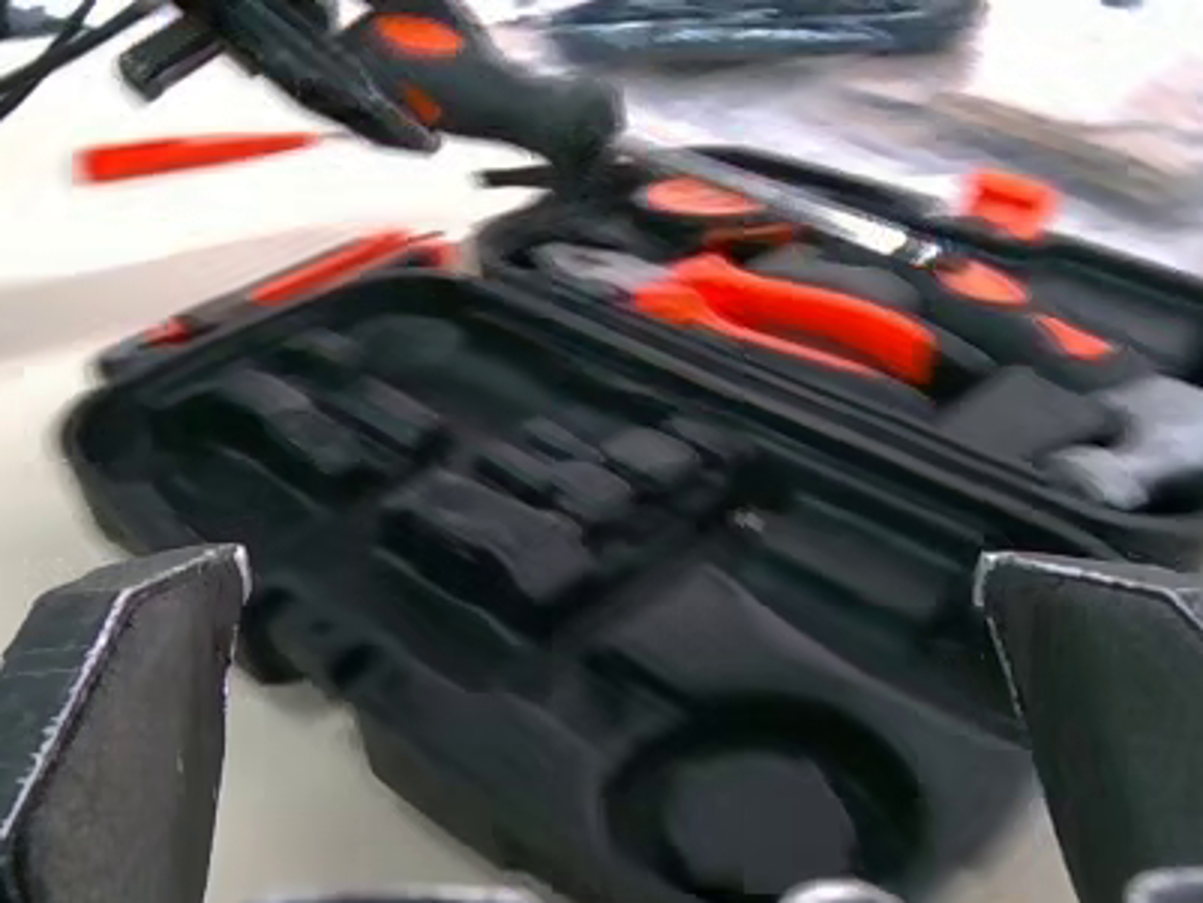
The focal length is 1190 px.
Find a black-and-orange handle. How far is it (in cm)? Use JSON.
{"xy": [448, 76], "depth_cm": 33.1}
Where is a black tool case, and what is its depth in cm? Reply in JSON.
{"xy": [622, 574], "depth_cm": 27.3}
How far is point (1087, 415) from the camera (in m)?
0.307
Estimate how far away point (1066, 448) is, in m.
0.302
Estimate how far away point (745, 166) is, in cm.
44.4
